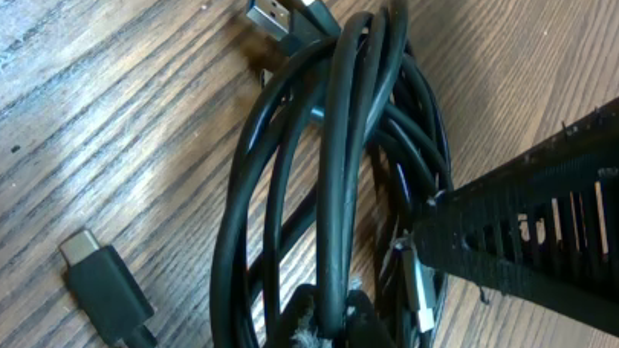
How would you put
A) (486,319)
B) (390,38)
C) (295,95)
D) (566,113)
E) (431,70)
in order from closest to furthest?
(390,38), (295,95), (431,70), (486,319), (566,113)

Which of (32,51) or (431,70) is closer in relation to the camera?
(32,51)

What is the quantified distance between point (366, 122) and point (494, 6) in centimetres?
16.3

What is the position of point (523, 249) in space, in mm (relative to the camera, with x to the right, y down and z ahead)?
(59, 21, 135)

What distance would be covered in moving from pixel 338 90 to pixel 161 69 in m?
0.064

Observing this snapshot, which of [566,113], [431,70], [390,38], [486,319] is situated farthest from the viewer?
[566,113]

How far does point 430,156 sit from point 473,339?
9.5 cm

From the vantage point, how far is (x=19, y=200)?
123 millimetres

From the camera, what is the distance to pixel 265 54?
15.9cm

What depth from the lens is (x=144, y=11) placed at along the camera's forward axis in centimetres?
13.8

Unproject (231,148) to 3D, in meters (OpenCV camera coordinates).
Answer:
(-0.024, -0.008, 0.153)

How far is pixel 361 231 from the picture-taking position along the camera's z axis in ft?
0.596

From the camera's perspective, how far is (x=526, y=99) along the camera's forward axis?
0.242 metres

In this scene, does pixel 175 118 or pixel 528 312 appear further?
pixel 528 312

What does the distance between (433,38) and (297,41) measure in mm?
77

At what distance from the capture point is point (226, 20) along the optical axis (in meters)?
0.151

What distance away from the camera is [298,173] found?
0.544 ft

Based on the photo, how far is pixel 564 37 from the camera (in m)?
0.264

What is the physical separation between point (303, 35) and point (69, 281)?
3.67 inches

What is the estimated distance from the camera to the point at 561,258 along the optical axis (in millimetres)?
130

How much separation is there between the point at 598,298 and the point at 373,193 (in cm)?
8.2

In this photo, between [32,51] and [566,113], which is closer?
[32,51]

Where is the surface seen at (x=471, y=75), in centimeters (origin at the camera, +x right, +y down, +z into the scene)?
(7.3, -4.5, 21.8)
